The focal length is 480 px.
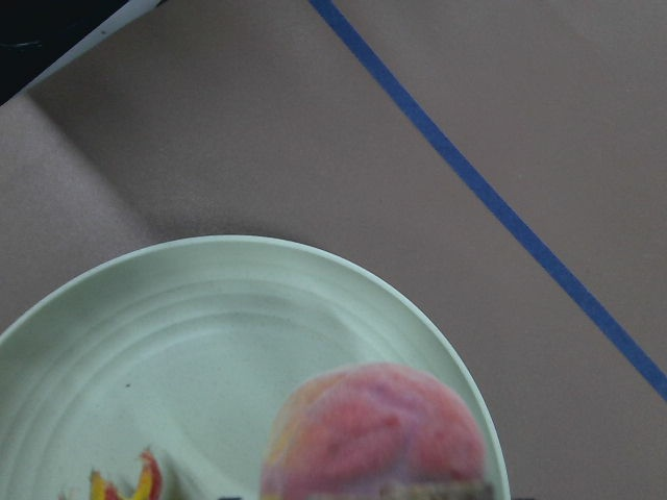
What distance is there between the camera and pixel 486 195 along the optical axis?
0.255 metres

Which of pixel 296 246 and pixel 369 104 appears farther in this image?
pixel 369 104

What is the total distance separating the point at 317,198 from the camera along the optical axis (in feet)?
0.795

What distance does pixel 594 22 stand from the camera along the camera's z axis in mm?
286

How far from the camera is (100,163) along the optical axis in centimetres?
23.2

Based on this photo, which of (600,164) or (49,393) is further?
(600,164)

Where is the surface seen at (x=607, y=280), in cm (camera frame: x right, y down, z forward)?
(14.5, 1.7, 25.5)

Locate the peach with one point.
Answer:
(376, 431)

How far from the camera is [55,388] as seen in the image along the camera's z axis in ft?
0.657

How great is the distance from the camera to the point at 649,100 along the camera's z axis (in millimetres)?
281

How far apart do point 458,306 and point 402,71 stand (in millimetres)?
130

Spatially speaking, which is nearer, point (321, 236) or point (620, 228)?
point (321, 236)

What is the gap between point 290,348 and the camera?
221mm

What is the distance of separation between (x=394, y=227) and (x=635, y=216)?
13.7cm

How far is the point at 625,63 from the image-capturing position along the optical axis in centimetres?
28.3

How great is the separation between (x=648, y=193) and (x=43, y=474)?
329mm

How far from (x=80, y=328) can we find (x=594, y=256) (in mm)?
254

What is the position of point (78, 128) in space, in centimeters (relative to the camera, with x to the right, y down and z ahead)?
(-12.4, -5.8, 23.4)
